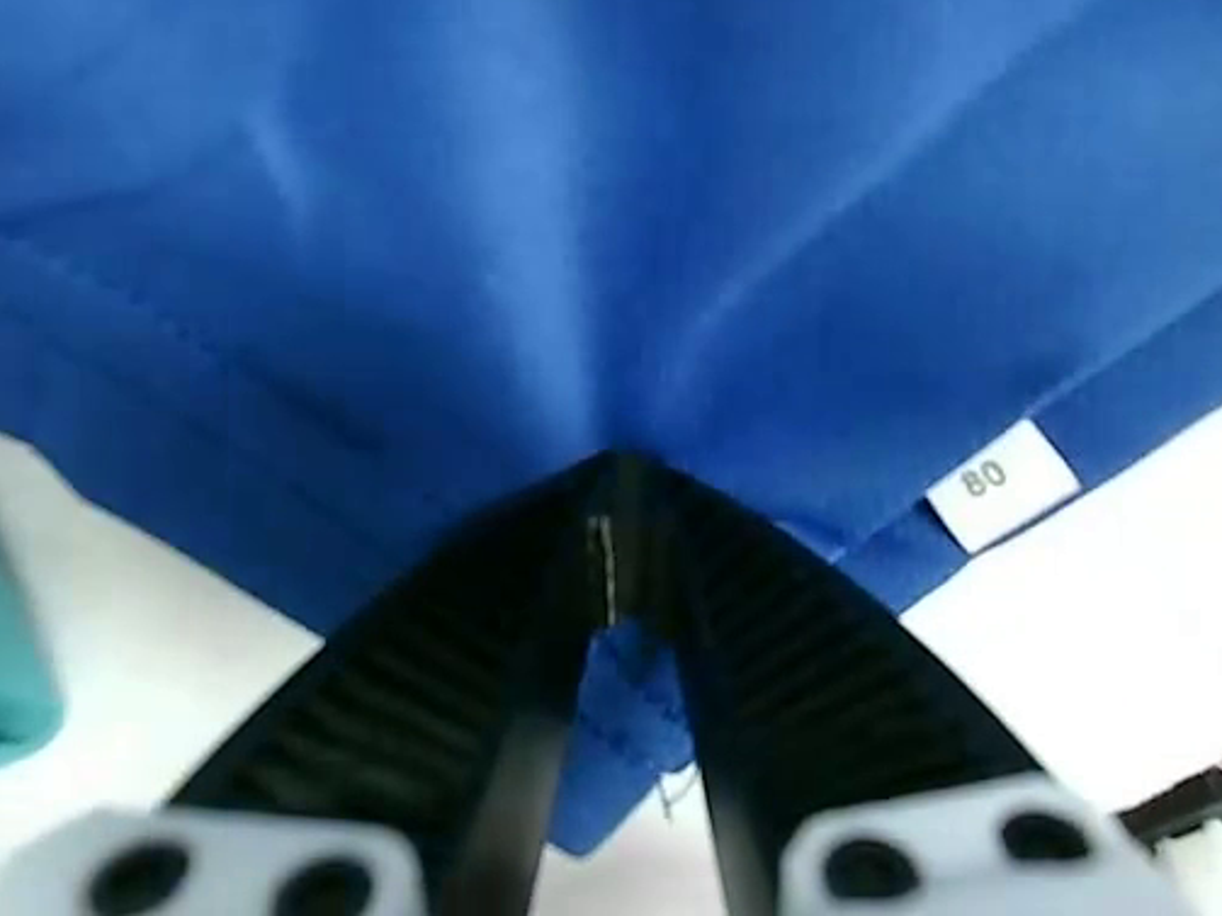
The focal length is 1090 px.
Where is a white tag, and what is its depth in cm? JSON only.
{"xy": [997, 482], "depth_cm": 13.0}
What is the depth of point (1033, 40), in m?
0.11
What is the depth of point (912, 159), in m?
0.11
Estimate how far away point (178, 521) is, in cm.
11.9
